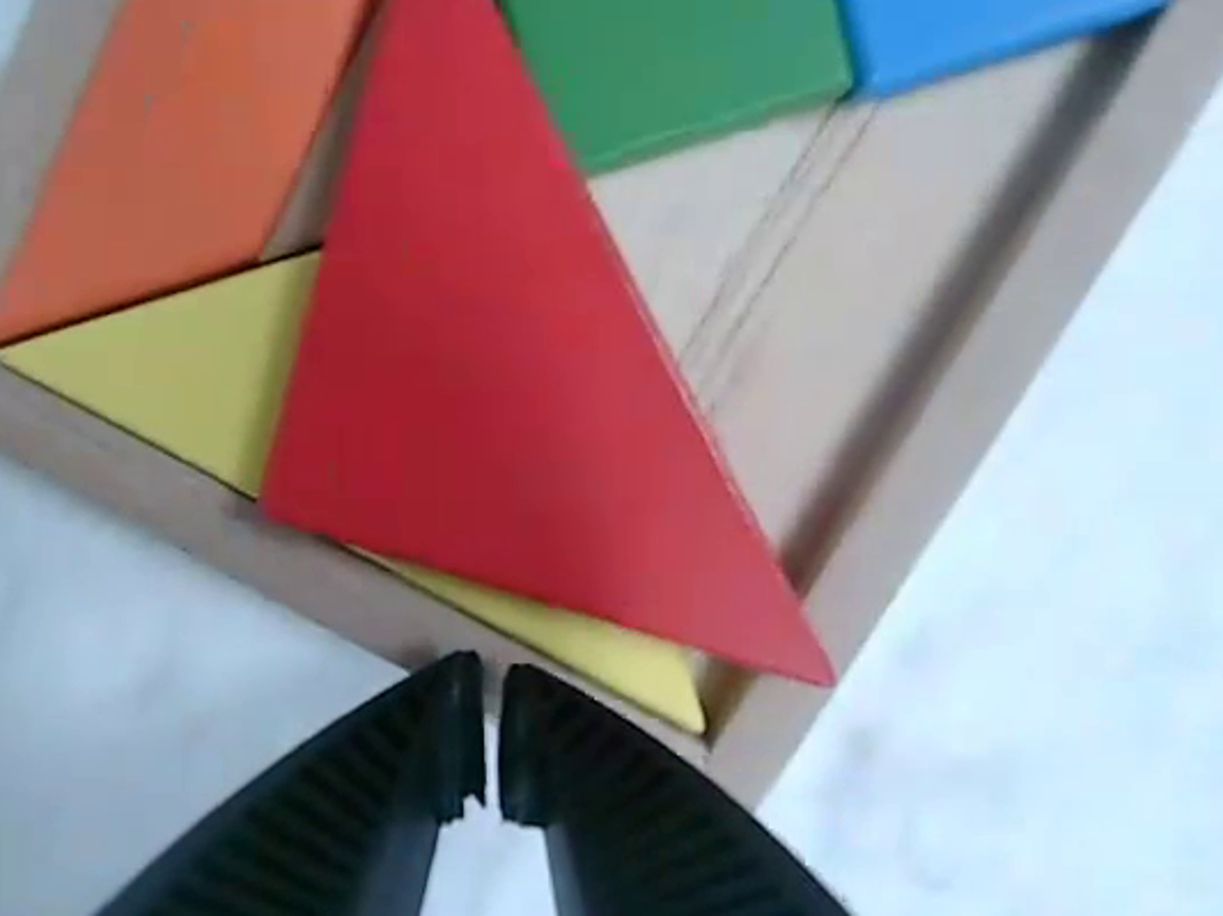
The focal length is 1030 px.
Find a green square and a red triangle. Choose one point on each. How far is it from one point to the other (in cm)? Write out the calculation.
Green square: pixel (645, 70), depth ~ 11.8 cm
Red triangle: pixel (489, 425), depth ~ 12.3 cm
Offset across the image ~ 4.4 cm
Depth offset = 12.3 - 11.8 = 0.5 cm
Total distance = sqrt(offset across the image**2 + depth offset**2) = sqrt(4.4**2 + 0.5**2) = 4.4 cm
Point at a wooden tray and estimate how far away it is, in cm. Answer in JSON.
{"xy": [866, 272], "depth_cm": 12.5}
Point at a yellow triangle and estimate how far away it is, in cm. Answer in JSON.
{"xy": [187, 368], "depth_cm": 12.9}
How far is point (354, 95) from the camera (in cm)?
12.2
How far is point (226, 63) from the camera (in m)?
0.122
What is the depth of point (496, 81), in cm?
11.6
